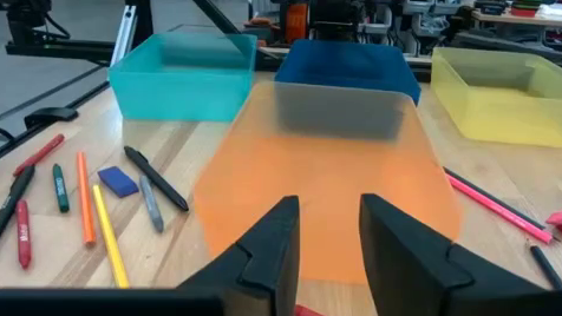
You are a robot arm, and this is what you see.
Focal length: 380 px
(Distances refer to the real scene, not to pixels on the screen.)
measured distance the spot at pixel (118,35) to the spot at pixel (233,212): 548 millimeters
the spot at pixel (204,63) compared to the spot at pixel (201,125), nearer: the spot at pixel (201,125)
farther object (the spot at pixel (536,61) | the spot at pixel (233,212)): the spot at pixel (536,61)
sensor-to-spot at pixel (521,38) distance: 2237 millimeters
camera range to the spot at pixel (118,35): 676 millimeters
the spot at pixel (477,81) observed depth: 679 millimeters
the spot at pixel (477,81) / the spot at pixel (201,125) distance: 502 millimeters
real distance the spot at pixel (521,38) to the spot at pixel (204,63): 2289 millimeters
